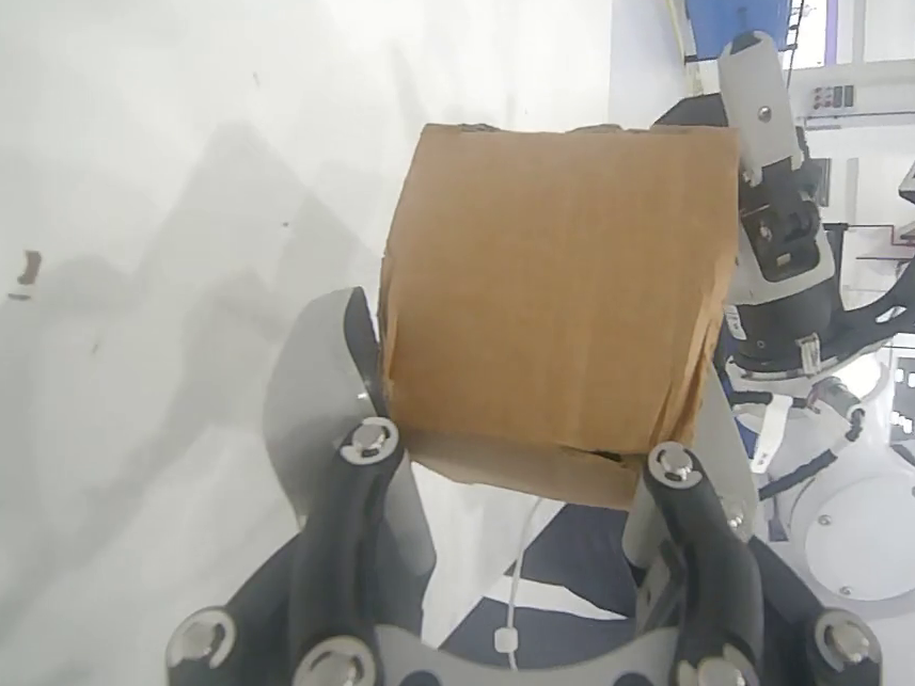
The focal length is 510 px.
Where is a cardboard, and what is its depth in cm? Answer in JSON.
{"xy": [554, 275], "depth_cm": 11.3}
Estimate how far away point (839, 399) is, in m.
0.234
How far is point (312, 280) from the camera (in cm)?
19.6
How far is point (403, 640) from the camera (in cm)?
6.5
